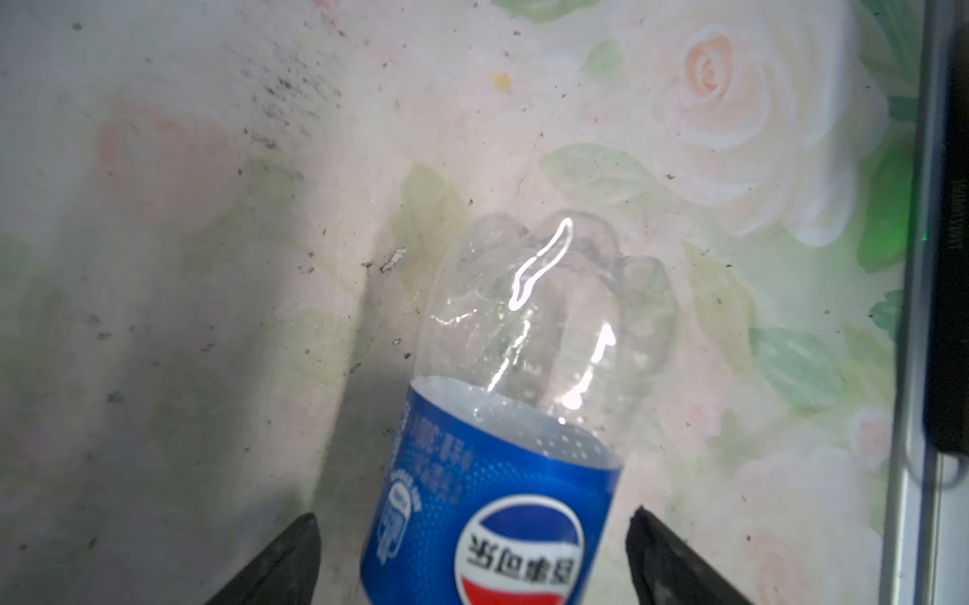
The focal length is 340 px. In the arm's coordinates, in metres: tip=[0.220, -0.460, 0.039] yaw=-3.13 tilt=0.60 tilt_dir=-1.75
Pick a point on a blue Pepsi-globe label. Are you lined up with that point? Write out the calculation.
Blue Pepsi-globe label: pixel (489, 520)
Spot straight below the gripper: (473, 516)
Offset right in the picture ≈ -0.001 m
Offset up in the picture ≈ 0.013 m
Picture right, in the arm's axes = (cos(yaw), sin(yaw)) = (cos(-3.13), sin(-3.13)) = (-1.000, -0.012)
Picture up, in the arm's axes = (-sin(yaw), cos(yaw)) = (0.012, -1.000)
Move = offset right * picture right + offset up * picture up = -0.001 * (-1.000, -0.012) + 0.013 * (0.012, -1.000) = (0.001, -0.013) m
Target = tip + move = (0.220, -0.460) + (0.001, -0.013) = (0.221, -0.473) m
Length of the move = sqrt(0.001^2 + (-0.013)^2) = 0.013 m
Lined up (within 0.02 m)? 0.013 < 0.02, so yes
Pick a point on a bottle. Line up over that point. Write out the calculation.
Bottle: pixel (546, 330)
Spot straight below the gripper: (473, 516)
Offset right in the picture ≈ 0.032 m
Offset up in the picture ≈ 0.052 m
Picture right, in the arm's axes = (cos(yaw), sin(yaw)) = (cos(-3.13), sin(-3.13)) = (-1.000, -0.012)
Picture up, in the arm's axes = (-sin(yaw), cos(yaw)) = (0.012, -1.000)
Move = offset right * picture right + offset up * picture up = 0.032 * (-1.000, -0.012) + 0.052 * (0.012, -1.000) = (-0.031, -0.052) m
Target = tip + move = (0.220, -0.460) + (-0.031, -0.052) = (0.189, -0.512) m
Length of the move = sqrt((-0.031)^2 + (-0.052)^2) = 0.061 m
Lined up already (within 0.02 m)? 0.061 >= 0.02, so no
